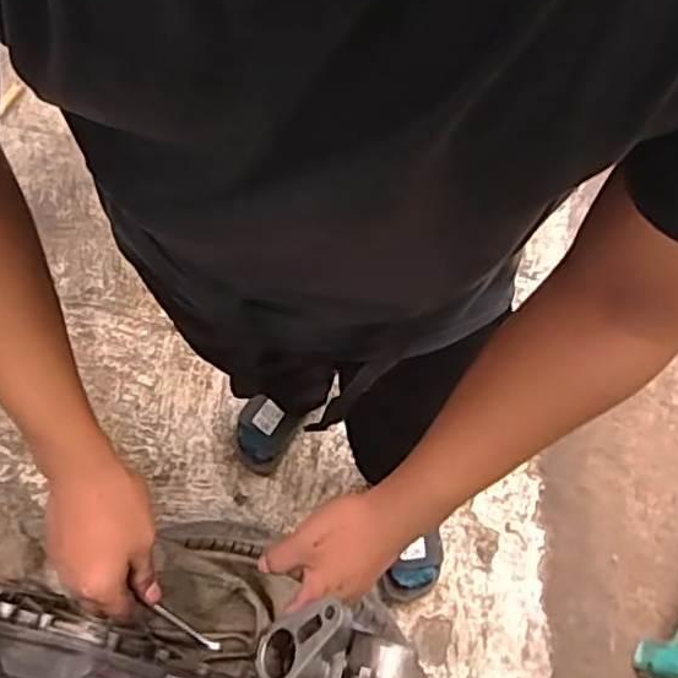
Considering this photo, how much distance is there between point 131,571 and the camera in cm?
49.8

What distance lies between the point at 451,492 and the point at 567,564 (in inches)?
35.50

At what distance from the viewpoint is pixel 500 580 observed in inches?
49.58

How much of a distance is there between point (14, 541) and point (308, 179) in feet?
1.864

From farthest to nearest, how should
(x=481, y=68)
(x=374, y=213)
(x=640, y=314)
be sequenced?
(x=640, y=314)
(x=374, y=213)
(x=481, y=68)

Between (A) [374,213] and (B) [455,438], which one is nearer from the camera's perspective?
(A) [374,213]

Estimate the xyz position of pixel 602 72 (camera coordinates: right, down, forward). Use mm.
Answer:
(79, -81, 212)

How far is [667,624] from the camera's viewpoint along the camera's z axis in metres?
1.224

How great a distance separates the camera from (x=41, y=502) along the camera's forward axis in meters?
1.273

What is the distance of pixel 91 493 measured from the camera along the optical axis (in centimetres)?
46.6

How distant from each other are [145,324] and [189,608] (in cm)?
78.3

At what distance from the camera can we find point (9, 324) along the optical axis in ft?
1.345

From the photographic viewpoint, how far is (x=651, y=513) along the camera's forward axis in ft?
4.210

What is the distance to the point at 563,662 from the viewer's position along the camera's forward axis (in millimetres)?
1215

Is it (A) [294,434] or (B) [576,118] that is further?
(A) [294,434]

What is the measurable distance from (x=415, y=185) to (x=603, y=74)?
0.082 metres

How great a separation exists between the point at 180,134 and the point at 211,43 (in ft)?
0.200

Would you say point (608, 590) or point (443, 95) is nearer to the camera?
point (443, 95)

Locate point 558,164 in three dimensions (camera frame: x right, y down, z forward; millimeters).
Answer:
(77, -62, 251)

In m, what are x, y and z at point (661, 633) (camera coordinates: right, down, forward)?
(0.518, 0.471, 1.218)

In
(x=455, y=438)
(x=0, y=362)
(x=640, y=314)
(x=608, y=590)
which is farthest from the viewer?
(x=608, y=590)

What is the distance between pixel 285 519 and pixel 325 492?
8.7 cm

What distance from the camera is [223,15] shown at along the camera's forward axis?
0.206 meters
